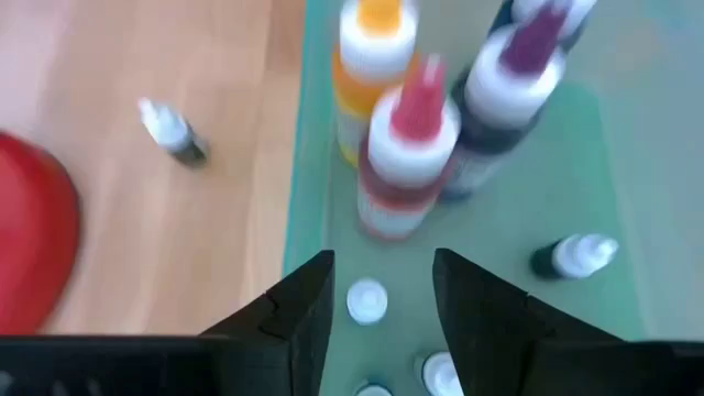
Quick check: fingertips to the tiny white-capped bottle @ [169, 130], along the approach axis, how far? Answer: 8.4 cm.
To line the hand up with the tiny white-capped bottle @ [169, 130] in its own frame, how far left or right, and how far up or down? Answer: Left: 10.5 cm, up: 2.8 cm.
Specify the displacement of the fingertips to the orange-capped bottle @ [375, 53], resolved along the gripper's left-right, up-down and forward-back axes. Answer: Left: 0.3 cm, up: 6.1 cm, forward: 3.2 cm.
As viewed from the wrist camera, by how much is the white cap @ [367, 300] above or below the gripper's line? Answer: Down: 3.2 cm.
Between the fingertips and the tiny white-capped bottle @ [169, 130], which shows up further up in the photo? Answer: The tiny white-capped bottle @ [169, 130].
